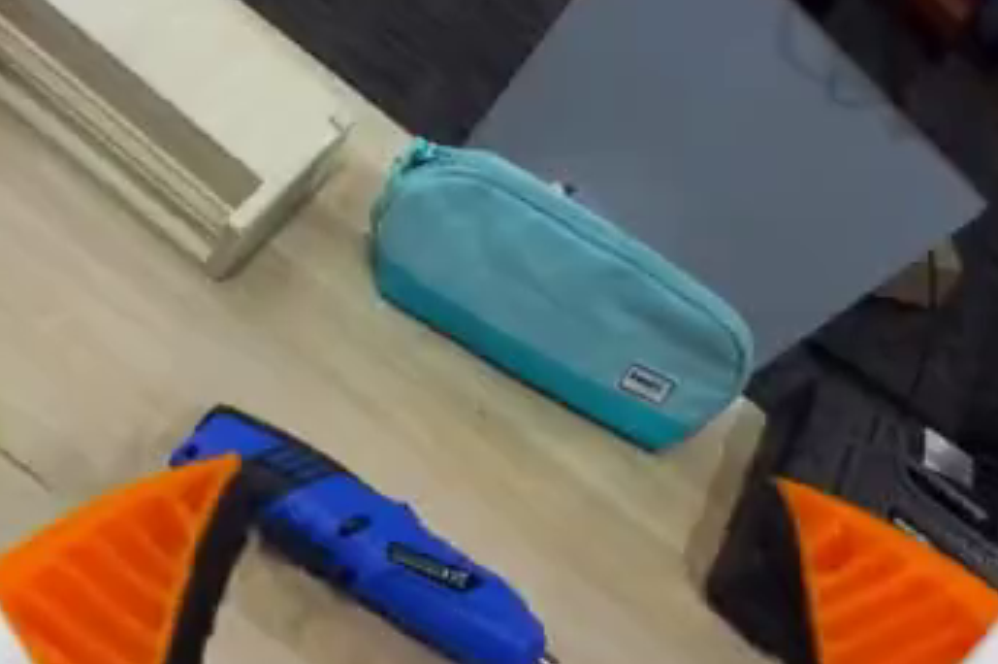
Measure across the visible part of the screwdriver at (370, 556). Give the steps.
Actual size ≈ 5.1 cm
Edges: (348, 591), (404, 503)
Size in pixels = √((404 − 348)² + (591 − 503)²) = 104 px
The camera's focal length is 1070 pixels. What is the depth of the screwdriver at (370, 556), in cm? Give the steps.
Distance from the camera = focal length × actual size ÷ size in pixels = 1070 × 5.1 ÷ 104 = 52.5 cm
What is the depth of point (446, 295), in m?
0.600
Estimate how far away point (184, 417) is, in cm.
53.5
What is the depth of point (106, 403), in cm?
52.1
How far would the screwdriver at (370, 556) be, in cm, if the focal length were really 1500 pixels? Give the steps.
Distance from the camera = focal length × actual size ÷ size in pixels = 1500 × 5.1 ÷ 104 = 73.6 cm
